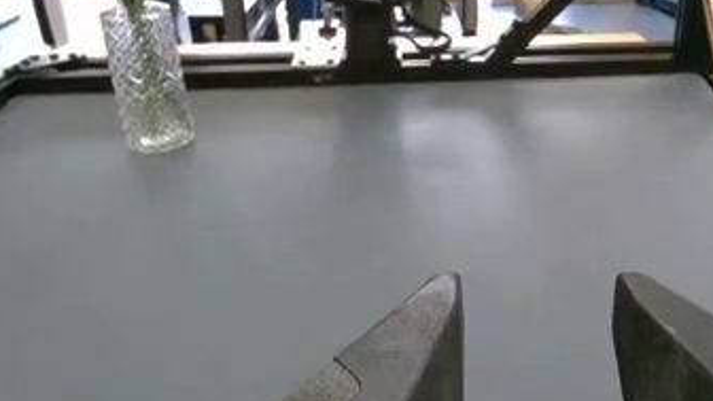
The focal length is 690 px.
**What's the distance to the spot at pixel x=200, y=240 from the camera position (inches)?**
18.9 in.

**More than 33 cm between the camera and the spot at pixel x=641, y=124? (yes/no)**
Yes.

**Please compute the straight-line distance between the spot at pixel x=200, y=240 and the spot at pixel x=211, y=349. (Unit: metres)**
0.116 m.

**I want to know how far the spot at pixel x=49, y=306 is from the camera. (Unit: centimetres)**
42.7 cm.

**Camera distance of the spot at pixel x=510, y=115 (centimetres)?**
64.6 cm.

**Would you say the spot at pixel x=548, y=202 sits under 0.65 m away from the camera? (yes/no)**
Yes.

